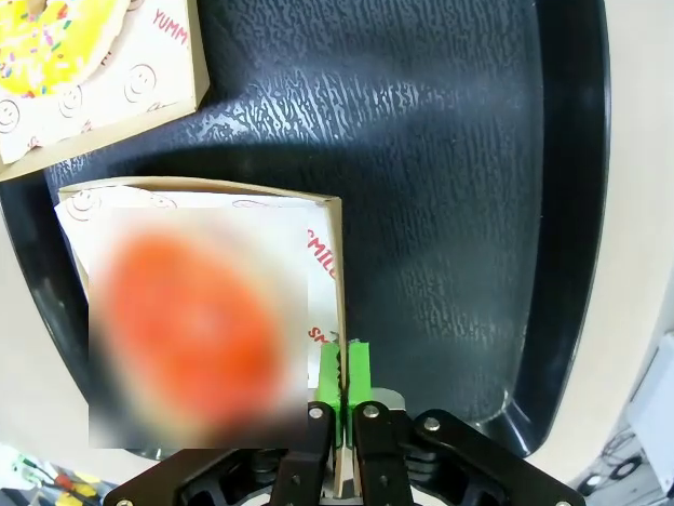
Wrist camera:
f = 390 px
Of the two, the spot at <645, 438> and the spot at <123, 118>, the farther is the spot at <645, 438>.
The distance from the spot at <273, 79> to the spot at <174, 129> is 0.050m.
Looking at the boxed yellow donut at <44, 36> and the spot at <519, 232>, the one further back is the spot at <519, 232>.
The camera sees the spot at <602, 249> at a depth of 0.169m.
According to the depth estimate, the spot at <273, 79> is 0.147m from the camera.
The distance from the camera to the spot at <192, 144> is 0.160m.
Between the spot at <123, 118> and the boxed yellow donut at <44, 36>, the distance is 0.054m.
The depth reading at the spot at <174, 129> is 0.158m.
